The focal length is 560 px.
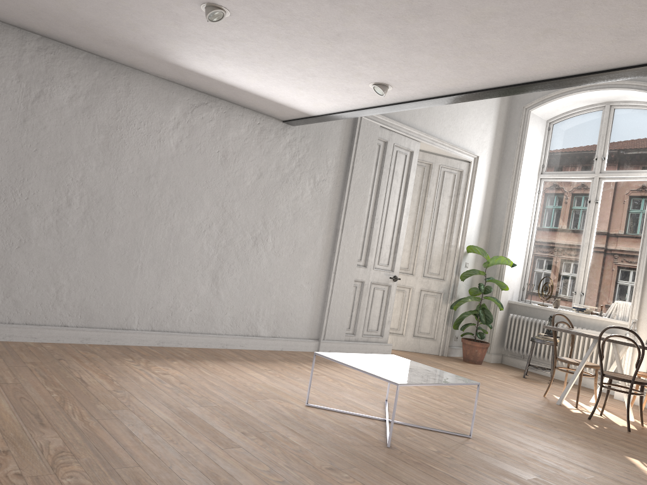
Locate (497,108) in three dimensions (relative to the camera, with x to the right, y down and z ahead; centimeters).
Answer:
(259, -207, 834)

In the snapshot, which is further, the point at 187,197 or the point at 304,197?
the point at 304,197

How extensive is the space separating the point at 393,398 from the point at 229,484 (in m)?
2.49

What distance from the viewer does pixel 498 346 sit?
8249mm

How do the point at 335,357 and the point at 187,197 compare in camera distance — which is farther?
the point at 187,197

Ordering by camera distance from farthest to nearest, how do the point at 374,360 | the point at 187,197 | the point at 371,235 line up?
the point at 371,235, the point at 187,197, the point at 374,360

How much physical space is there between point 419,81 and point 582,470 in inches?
113

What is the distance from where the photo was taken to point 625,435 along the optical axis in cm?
487

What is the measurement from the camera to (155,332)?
529cm

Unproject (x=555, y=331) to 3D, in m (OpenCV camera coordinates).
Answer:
(2.53, 0.92, 6.13)

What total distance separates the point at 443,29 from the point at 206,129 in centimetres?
293

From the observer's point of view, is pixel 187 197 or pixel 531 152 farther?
pixel 531 152

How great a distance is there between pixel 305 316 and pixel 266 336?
1.81 feet

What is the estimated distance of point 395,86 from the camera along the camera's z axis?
168 inches

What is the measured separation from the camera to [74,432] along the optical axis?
282 cm

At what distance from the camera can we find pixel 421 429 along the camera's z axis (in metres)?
3.97

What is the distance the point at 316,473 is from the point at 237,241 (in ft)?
10.9

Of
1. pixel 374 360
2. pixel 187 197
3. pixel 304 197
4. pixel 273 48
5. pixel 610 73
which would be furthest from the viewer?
pixel 304 197

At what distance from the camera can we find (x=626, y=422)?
17.9ft

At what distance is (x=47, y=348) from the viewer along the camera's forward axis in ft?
14.7

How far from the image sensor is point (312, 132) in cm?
625

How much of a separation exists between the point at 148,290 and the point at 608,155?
638 centimetres

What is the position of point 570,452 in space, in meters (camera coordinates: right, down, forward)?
(1.77, 1.47, 4.02)
